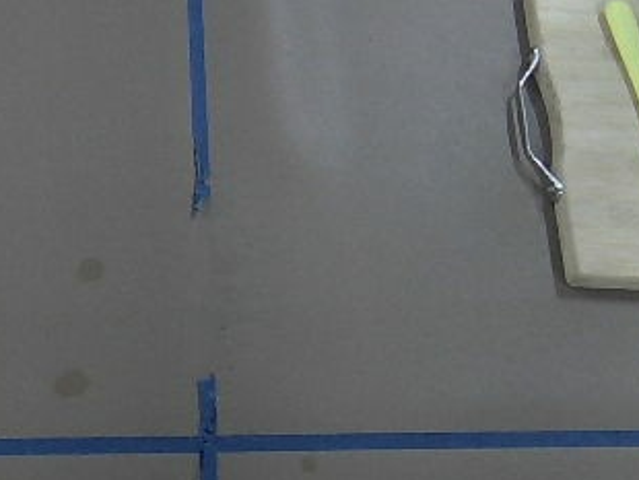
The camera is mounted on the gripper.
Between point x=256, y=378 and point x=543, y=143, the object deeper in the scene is point x=543, y=143.
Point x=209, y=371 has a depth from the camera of 546 millimeters.
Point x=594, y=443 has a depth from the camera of 573 millimeters.
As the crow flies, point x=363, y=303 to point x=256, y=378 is 83 millimeters.
